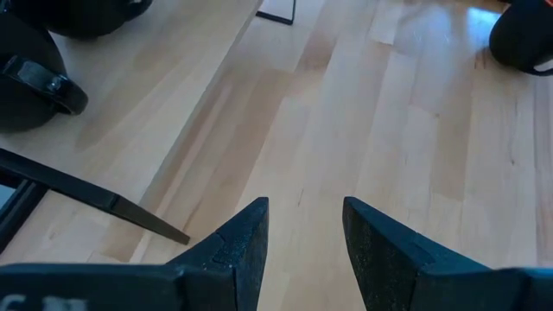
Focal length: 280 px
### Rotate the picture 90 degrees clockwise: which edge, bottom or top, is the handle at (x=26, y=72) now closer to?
Top

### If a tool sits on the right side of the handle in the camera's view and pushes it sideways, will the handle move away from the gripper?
Yes

